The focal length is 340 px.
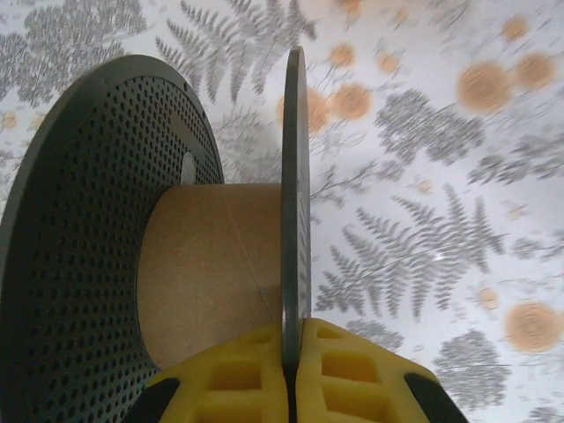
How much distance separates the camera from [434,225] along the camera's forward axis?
275mm

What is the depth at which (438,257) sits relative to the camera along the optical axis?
0.275 meters

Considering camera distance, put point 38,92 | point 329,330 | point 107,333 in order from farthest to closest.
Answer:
point 38,92
point 107,333
point 329,330

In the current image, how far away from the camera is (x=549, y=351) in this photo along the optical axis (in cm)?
26.8

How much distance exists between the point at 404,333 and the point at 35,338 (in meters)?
0.257

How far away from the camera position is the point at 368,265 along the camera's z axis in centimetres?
27.8

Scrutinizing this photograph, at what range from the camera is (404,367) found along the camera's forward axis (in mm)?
67

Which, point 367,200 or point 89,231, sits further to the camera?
point 367,200

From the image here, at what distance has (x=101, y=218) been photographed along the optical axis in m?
0.109

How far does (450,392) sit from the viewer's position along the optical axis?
0.272 metres

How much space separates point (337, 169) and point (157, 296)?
19.2cm

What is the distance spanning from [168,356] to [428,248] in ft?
0.716

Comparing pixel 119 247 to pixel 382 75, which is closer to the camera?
pixel 119 247

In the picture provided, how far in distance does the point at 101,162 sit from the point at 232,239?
0.161 ft

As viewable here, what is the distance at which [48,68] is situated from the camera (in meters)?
0.297

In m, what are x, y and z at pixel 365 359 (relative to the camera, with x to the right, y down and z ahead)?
(0.017, 0.031, 0.071)

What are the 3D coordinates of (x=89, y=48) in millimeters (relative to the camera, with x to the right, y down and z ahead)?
(-170, -143, 295)
